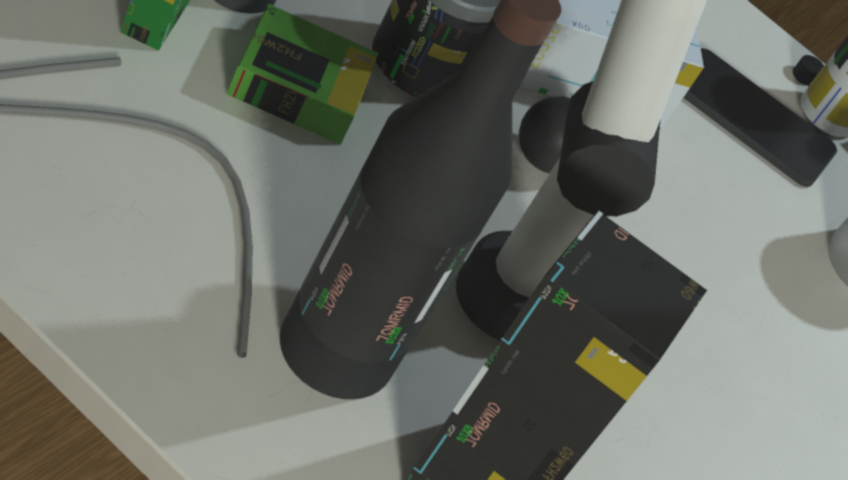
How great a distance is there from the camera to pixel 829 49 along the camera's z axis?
123.90 inches

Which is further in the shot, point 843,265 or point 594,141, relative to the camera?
point 843,265

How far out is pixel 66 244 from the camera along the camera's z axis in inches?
39.68

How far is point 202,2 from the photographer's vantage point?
119.2 centimetres

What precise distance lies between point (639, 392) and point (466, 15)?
11.23 inches

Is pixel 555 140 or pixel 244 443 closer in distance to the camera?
pixel 244 443

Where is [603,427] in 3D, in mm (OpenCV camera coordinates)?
(95, 99, 878)

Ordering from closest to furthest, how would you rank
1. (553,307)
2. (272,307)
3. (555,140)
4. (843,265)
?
1. (553,307)
2. (272,307)
3. (555,140)
4. (843,265)

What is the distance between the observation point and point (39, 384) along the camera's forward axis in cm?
202.6

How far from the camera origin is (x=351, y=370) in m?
0.989

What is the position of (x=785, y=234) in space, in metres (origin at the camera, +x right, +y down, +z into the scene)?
(0.277, -0.004, 1.270)

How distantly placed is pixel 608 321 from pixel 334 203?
32.2 centimetres

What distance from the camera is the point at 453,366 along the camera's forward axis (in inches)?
41.75

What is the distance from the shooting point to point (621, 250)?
2.869ft

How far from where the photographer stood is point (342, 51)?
1.170m

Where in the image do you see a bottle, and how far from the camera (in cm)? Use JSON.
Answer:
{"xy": [413, 214], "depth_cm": 89.0}

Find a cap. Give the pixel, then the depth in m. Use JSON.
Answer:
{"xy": [807, 69], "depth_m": 1.397}

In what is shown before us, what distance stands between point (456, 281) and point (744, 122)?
347 millimetres

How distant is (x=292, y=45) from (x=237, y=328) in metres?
0.236
